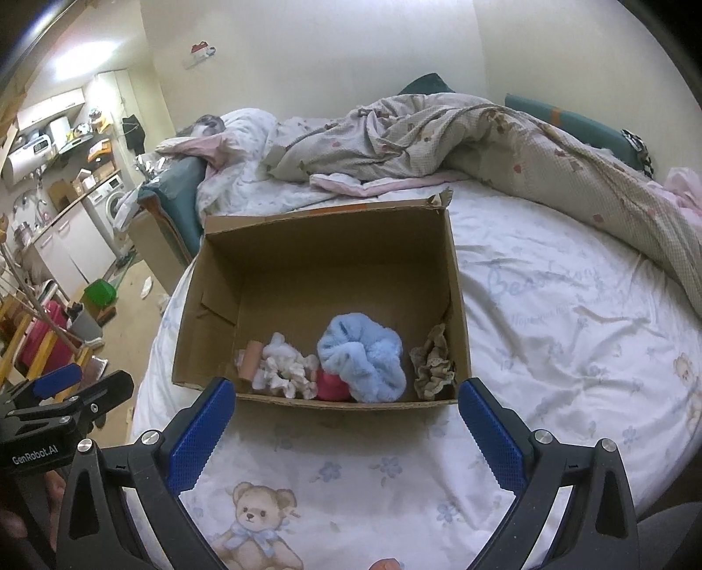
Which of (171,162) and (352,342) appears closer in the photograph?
(352,342)

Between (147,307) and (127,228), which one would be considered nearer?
(127,228)

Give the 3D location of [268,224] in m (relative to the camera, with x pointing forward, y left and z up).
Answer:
(0.280, 0.088, 0.088)

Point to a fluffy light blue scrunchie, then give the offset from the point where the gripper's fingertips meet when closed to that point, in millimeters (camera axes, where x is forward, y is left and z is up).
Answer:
(360, 355), offset (100, -9, -8)

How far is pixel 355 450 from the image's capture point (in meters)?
0.248

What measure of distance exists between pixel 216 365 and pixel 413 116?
2.616 ft

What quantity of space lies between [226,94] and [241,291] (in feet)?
5.433

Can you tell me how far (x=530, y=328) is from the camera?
0.289 meters

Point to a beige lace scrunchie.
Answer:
(434, 364)

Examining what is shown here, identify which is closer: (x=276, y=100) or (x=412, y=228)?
(x=412, y=228)

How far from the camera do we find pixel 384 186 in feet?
2.182

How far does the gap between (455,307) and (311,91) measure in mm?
1707

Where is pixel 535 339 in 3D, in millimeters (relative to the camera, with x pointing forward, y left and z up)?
(276, -233, -44)

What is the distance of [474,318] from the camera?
334 millimetres

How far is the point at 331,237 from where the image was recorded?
0.989 feet

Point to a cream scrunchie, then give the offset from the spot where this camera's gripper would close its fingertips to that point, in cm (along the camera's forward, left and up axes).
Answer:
[285,373], offset (14.9, 6.9, -3.8)

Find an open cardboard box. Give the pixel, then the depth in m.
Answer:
[452,281], 0.231 m

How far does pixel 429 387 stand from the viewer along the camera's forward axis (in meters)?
0.245

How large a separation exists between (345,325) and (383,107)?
0.884 metres

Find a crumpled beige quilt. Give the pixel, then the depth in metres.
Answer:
(482, 136), 0.530 metres

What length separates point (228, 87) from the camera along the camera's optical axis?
1153 millimetres

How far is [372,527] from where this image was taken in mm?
186
